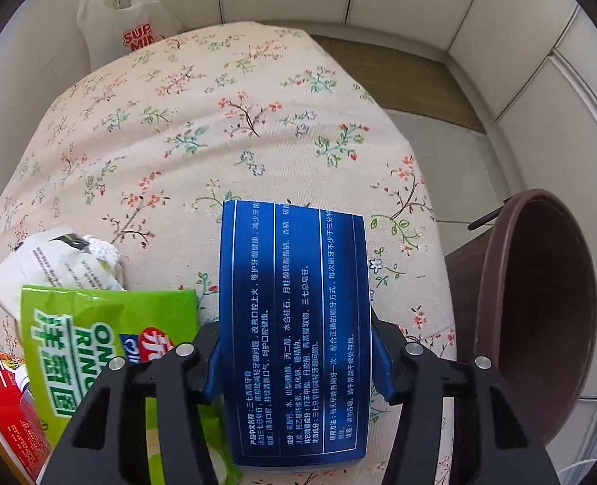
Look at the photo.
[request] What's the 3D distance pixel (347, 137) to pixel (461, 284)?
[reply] Approximately 147mm.
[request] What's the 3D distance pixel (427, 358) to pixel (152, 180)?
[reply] Approximately 194mm.
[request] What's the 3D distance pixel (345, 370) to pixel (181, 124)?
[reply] Approximately 205mm.
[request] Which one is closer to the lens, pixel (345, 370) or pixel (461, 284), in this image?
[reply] Pixel (345, 370) is closest.
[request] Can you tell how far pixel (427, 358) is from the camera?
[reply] Depth: 68mm.
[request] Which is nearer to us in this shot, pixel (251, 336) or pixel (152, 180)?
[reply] The closer one is pixel (251, 336).
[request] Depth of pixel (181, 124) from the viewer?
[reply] About 169mm from the camera.
